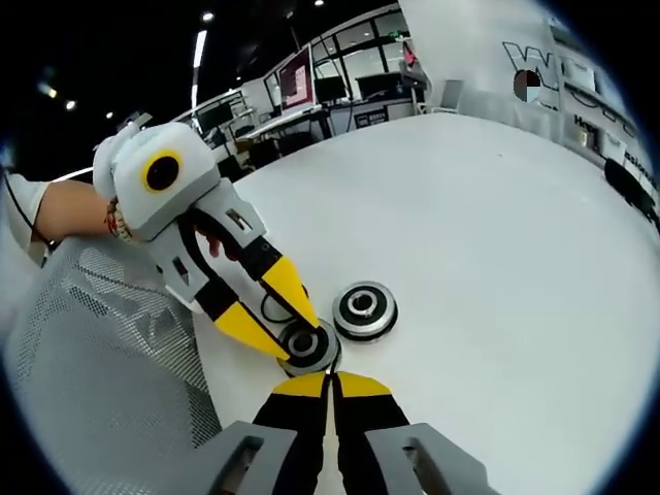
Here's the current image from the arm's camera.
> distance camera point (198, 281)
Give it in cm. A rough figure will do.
12
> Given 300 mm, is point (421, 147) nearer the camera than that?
no
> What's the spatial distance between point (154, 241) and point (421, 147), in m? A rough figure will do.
0.48
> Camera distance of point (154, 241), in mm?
113
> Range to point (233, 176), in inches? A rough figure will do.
121
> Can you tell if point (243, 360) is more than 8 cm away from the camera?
yes
